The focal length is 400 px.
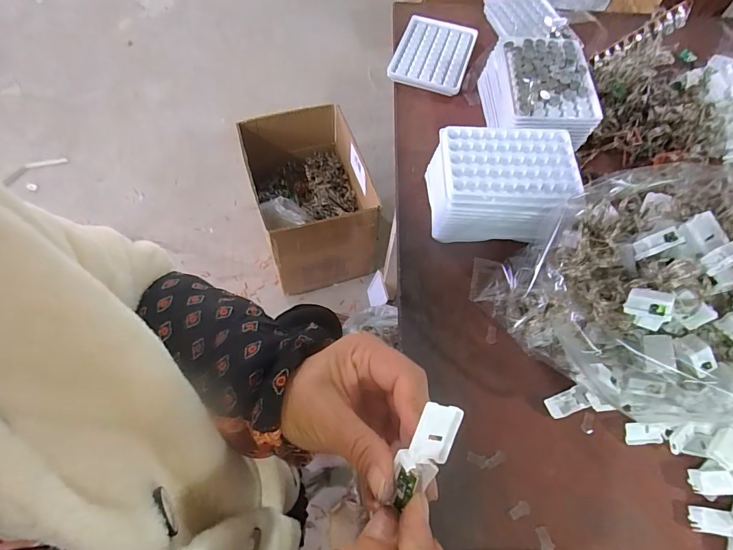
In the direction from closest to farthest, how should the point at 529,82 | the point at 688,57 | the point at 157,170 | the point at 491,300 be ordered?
the point at 491,300 < the point at 529,82 < the point at 688,57 < the point at 157,170

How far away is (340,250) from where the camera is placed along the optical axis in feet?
3.450

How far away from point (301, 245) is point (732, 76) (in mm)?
788

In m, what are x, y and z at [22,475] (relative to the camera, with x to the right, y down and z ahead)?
(-0.108, 0.063, 0.122)

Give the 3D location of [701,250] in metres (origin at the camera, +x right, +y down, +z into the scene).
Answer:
(0.239, -0.017, 0.291)

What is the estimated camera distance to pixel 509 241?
1.372 feet

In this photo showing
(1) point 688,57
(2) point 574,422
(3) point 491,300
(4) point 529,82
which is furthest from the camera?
(1) point 688,57

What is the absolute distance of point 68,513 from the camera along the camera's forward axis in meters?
0.131

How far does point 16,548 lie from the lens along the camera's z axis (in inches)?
5.89

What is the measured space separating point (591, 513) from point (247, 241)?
1170mm

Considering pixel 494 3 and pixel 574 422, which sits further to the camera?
pixel 494 3

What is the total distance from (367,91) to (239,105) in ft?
1.751

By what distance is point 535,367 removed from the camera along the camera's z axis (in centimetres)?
36.2

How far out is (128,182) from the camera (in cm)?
130.3

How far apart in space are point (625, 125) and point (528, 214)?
8.41 inches

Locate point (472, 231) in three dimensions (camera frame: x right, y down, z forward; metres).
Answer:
(0.106, -0.044, 0.408)

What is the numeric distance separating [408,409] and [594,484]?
0.757 ft

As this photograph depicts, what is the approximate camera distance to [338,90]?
1.778 meters

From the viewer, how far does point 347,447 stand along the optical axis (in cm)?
20.1

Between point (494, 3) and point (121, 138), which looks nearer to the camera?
point (494, 3)

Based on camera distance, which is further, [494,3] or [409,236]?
[494,3]

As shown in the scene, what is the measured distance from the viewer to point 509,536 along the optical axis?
30.3 centimetres

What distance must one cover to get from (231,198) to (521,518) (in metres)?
1.243
